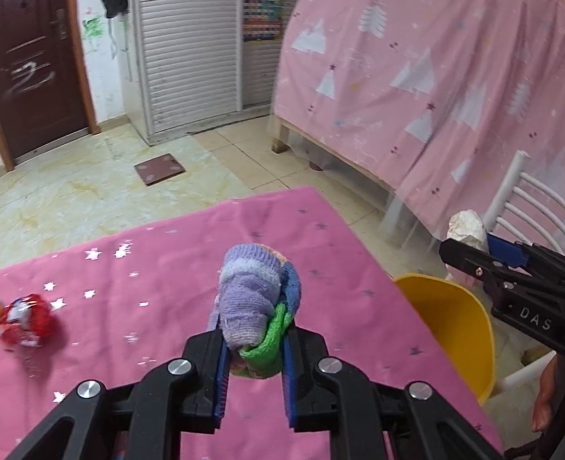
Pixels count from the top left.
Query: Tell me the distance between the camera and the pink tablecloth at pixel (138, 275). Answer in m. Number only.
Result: 0.25
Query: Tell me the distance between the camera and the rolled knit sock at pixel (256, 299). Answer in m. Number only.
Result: 0.09
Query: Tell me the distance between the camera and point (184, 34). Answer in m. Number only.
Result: 1.49
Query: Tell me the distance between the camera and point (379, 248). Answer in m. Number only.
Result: 1.35
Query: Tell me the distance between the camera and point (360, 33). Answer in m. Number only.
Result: 1.13
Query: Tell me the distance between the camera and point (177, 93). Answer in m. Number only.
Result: 1.74
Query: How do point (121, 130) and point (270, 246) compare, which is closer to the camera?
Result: point (270, 246)
